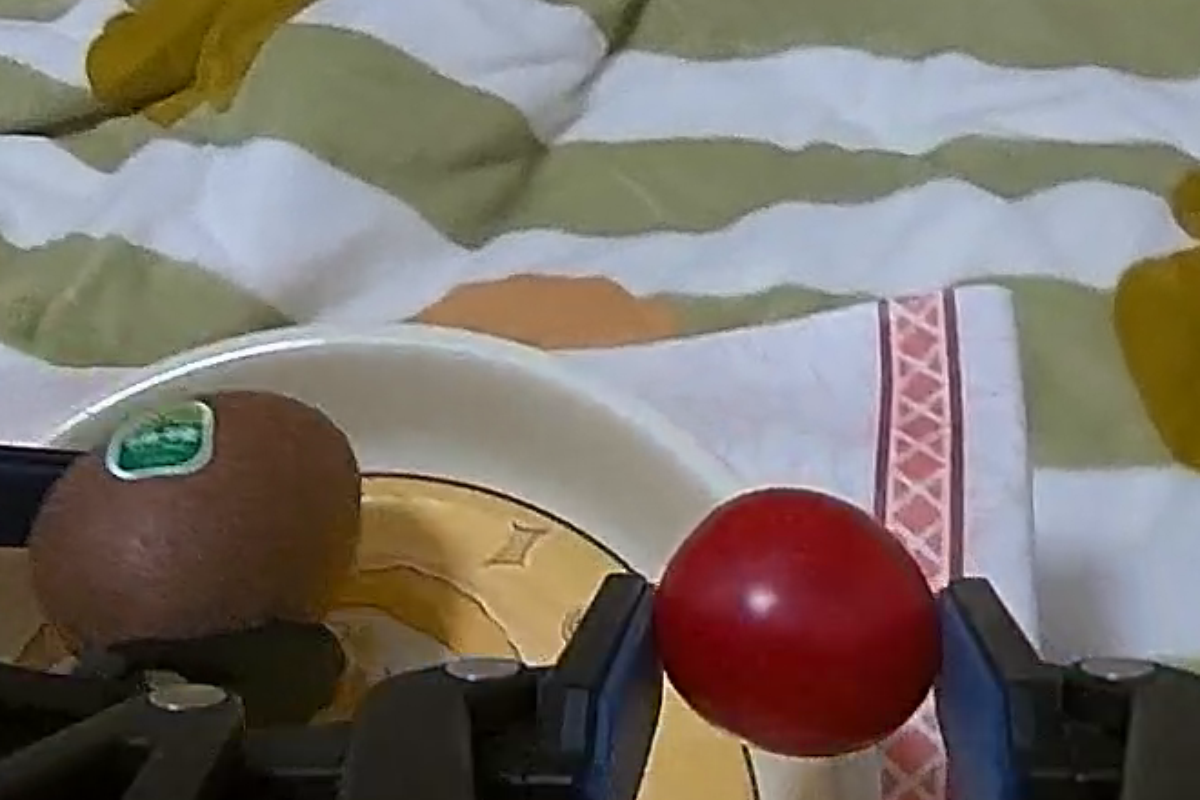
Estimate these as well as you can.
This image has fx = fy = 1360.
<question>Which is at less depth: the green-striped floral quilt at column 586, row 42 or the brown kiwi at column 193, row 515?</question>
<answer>brown kiwi</answer>
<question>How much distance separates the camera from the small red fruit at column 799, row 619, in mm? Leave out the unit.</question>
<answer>132</answer>
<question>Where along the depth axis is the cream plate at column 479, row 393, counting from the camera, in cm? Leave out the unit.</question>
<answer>25.9</answer>
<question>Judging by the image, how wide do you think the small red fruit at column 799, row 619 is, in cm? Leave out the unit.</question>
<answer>3.0</answer>
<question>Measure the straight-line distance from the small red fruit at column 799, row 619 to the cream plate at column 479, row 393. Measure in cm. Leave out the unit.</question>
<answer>14.2</answer>
